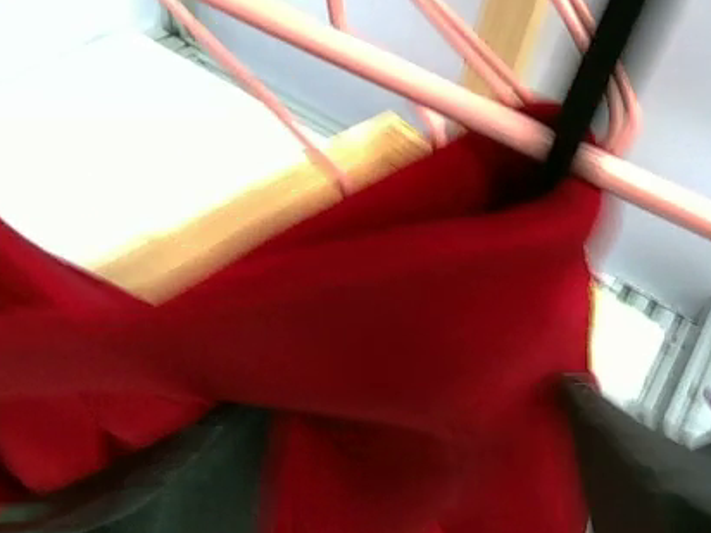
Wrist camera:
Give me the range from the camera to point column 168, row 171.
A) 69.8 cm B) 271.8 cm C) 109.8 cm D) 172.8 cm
A) 69.8 cm
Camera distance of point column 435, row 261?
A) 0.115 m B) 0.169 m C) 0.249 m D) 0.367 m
A) 0.115 m
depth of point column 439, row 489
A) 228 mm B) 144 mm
B) 144 mm
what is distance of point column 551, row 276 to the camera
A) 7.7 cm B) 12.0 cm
B) 12.0 cm
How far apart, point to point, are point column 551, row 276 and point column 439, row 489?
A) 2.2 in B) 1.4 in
A) 2.2 in
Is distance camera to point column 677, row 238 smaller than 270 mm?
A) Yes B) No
B) No
